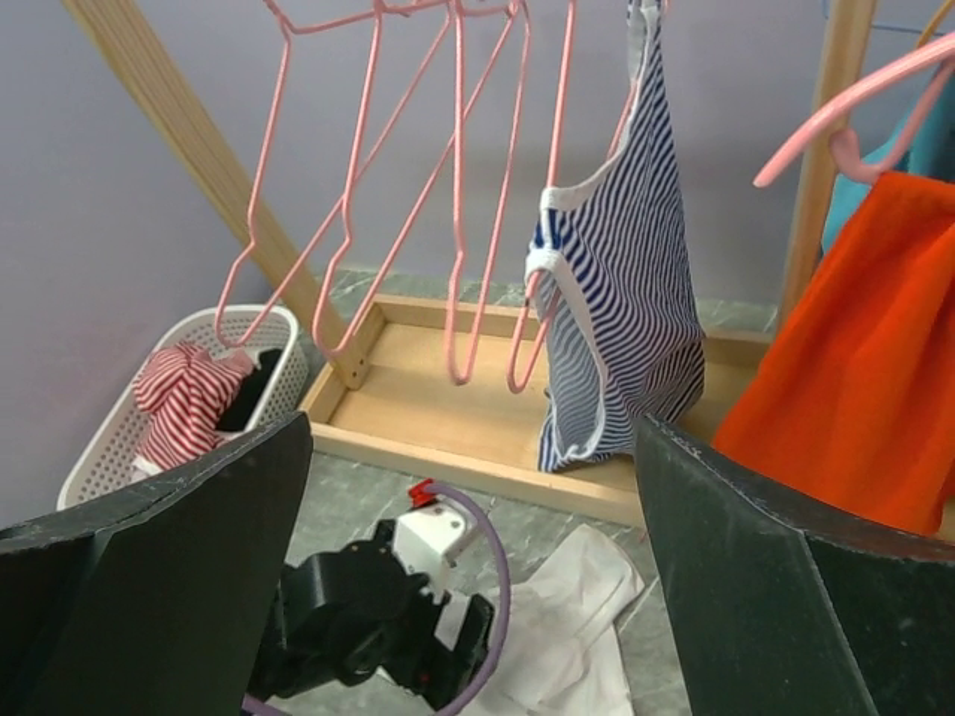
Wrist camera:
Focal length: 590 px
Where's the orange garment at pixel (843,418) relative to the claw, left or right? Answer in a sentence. With respect to the fingers, the orange garment is located on the right.
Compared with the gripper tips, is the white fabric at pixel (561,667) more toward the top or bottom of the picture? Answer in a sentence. The white fabric at pixel (561,667) is closer to the bottom edge than the gripper tips.
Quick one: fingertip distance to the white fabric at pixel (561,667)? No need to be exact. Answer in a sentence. Measured at the fingertips, my distance to the white fabric at pixel (561,667) is 45 centimetres.
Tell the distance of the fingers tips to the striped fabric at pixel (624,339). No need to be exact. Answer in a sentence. Measured from the fingertips, the striped fabric at pixel (624,339) is 27 centimetres away.
